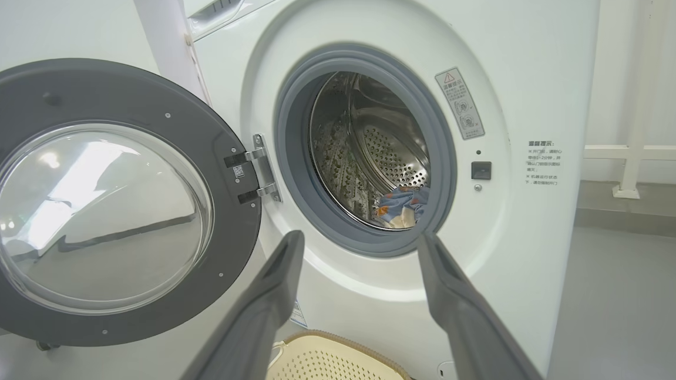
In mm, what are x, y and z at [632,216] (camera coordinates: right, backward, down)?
(871, -775, 78)

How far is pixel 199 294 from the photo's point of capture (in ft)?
1.762

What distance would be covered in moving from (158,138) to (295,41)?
10.17 inches

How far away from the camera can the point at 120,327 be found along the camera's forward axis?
0.478 metres

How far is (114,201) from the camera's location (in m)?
0.426

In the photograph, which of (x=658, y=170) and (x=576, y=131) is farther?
(x=658, y=170)

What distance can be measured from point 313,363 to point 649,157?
1.080 m

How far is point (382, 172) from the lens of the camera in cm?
78.6

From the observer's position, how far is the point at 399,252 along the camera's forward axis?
458 millimetres

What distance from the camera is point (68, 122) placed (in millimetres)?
397

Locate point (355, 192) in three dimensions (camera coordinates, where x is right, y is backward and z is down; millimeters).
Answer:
(46, -739, 7)

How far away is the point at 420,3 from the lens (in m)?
0.285

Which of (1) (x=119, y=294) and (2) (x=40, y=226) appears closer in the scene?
(2) (x=40, y=226)

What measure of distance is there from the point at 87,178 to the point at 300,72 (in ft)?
1.099

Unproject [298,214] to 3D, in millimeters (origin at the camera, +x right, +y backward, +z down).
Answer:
(-78, -580, 49)

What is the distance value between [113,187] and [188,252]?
157mm

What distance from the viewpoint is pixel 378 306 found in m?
0.515

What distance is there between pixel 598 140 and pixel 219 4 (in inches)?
43.64

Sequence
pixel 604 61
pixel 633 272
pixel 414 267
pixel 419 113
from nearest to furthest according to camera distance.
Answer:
pixel 419 113 < pixel 414 267 < pixel 633 272 < pixel 604 61

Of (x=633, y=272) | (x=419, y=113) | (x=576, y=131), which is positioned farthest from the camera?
(x=633, y=272)

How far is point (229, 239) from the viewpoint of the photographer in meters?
0.546

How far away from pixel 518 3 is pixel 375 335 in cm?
55.6

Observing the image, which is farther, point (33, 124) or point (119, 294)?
point (119, 294)
